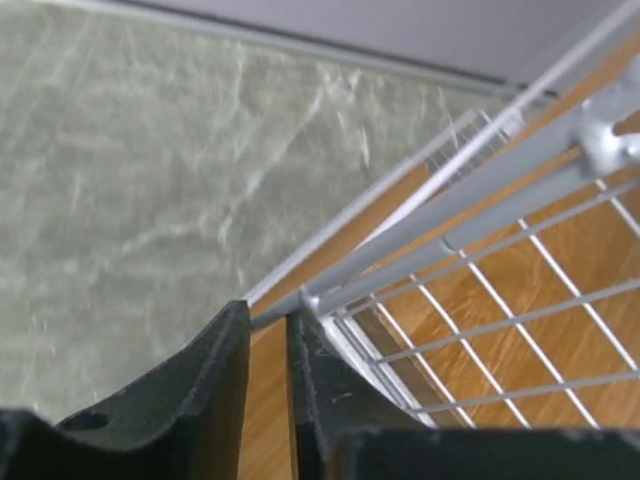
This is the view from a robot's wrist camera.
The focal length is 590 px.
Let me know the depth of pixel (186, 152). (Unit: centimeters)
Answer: About 39.1 cm.
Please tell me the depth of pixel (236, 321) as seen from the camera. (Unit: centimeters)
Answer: About 12.6 cm.
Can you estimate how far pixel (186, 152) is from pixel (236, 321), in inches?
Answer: About 11.2 in.
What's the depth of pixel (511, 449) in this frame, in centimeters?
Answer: About 3.3 cm.
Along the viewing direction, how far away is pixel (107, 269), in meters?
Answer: About 0.341 m.
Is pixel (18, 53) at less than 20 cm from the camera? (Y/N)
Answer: N.
